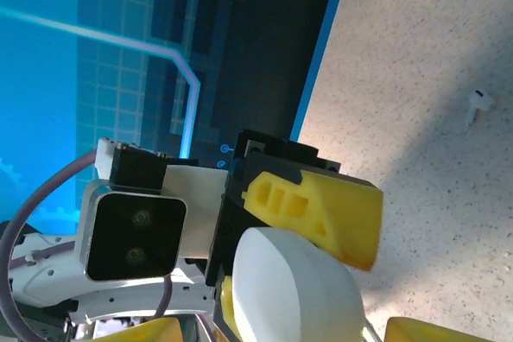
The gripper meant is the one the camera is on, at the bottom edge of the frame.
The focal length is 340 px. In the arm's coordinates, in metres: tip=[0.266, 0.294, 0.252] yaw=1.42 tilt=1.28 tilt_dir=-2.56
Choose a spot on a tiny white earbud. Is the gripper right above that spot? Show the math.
Tiny white earbud: at (480, 101)
Going straight down, the gripper lands at: (282, 334)
Offset right in the picture ≈ -0.068 m, ignoring height (the point only appears right of the landing spot because of the viewpoint)
Offset up in the picture ≈ 0.190 m
Picture right, in the arm's axes = (cos(yaw), sin(yaw)) = (cos(1.42), sin(1.42)) = (0.150, 0.989)
Picture up, in the arm's axes = (-sin(yaw), cos(yaw)) = (-0.989, 0.150)
Move = offset right × picture right + offset up × picture up = -0.068 × (0.150, 0.989) + 0.190 × (-0.989, 0.150) = (-0.198, -0.039) m
Goal = tip + move = (0.266, 0.294) + (-0.198, -0.039) = (0.068, 0.255) m
Length of the move = √((-0.198)² + (-0.039)²) = 0.202 m
Lined up (within 0.02 m)? 0.202 ≥ 0.02, so no
